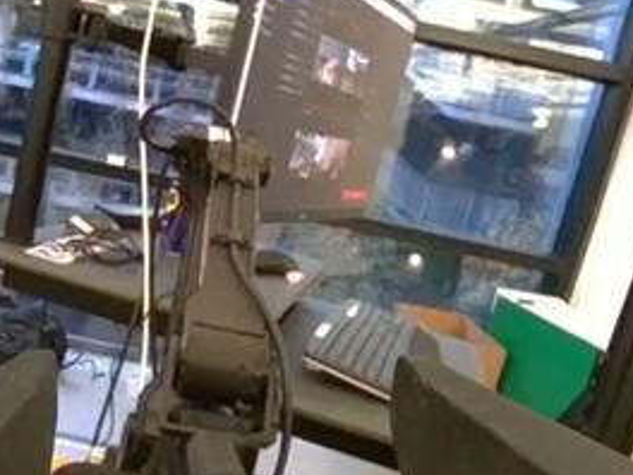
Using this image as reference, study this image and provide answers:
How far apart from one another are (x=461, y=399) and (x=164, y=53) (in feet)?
4.022

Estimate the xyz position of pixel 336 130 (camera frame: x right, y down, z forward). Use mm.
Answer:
(26, -169, 1265)

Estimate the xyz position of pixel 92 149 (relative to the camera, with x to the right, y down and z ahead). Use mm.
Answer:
(-1003, -394, 3361)

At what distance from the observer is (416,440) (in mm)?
100

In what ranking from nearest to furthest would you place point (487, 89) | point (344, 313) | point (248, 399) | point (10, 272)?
point (248, 399) < point (10, 272) < point (344, 313) < point (487, 89)

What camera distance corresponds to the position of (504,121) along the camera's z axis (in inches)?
147.90

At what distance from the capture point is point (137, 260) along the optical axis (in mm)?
1230

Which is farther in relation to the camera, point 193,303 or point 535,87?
point 535,87

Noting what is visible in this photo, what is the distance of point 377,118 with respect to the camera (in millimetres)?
1418

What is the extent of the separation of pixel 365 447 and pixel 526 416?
39.43 inches

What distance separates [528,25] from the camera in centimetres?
371.2

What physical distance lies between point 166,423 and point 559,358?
9.321 feet

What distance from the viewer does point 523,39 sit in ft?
12.190

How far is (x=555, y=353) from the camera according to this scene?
10.473 ft

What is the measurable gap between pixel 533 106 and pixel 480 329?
1.035 metres

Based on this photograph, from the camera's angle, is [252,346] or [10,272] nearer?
[252,346]

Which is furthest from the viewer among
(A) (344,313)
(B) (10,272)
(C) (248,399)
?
(A) (344,313)

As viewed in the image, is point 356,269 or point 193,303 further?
point 356,269

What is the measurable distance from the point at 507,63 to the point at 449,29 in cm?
30.5

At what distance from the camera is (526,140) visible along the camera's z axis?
3783 mm

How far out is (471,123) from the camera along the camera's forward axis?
12.254ft

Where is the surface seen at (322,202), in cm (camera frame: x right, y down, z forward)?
(0.3, -5.6, 129.4)

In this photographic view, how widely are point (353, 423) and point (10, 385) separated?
101.1 centimetres
